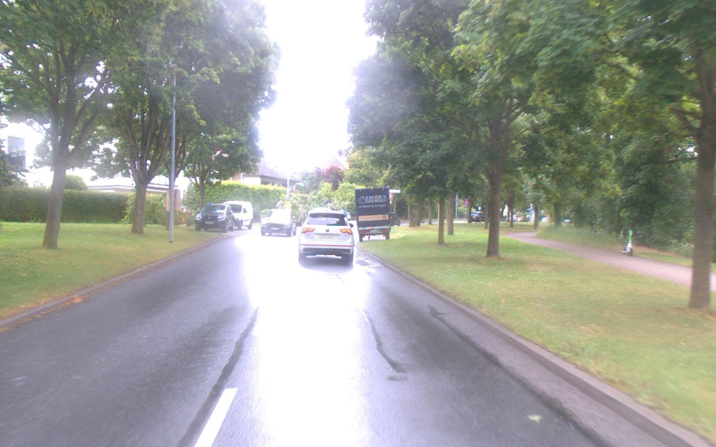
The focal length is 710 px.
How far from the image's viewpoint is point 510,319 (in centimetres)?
972

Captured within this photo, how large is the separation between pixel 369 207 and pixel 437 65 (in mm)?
15446

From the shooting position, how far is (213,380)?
673cm

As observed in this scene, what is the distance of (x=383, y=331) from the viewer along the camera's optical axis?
9.52 meters

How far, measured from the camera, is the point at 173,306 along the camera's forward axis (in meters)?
12.1

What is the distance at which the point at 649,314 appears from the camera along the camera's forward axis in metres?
10.1

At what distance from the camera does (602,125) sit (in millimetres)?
20965

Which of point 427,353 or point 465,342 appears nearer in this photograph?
point 427,353

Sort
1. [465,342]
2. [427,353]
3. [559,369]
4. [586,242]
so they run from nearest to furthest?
[559,369]
[427,353]
[465,342]
[586,242]

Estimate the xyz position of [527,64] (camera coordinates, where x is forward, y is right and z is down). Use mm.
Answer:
(10732, 2588, -2312)

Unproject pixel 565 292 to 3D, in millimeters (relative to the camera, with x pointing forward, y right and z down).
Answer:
(12833, 3789, 1213)

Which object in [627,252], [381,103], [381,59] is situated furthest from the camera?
[627,252]

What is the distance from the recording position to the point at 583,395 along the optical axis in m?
6.27

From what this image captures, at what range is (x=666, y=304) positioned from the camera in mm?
10899

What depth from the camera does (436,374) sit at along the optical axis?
7.03 meters

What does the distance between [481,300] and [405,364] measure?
450cm

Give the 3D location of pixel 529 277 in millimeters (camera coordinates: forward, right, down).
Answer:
(15827, 3842, 1155)

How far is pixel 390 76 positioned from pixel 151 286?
28.1ft

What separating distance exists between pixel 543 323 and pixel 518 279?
20.5ft

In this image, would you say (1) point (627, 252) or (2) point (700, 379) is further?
(1) point (627, 252)

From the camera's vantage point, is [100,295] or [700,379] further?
[100,295]

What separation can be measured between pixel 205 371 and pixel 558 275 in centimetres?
1150

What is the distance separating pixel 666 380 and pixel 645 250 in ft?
86.4
